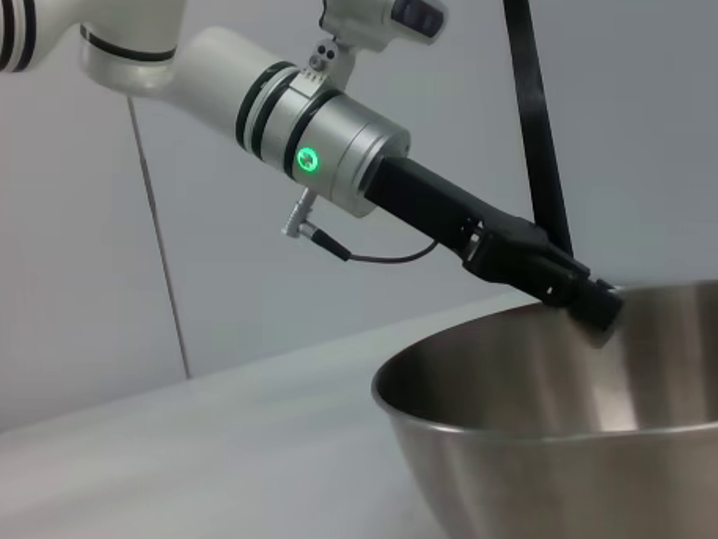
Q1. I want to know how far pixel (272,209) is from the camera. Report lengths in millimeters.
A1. About 864 mm

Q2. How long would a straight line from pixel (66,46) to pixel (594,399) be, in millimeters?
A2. About 520 mm

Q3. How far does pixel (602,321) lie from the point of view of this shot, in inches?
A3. About 19.7 in

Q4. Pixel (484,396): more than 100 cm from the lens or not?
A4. No

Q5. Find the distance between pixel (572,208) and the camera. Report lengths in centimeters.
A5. About 94.4 cm

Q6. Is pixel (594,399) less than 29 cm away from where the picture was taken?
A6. No

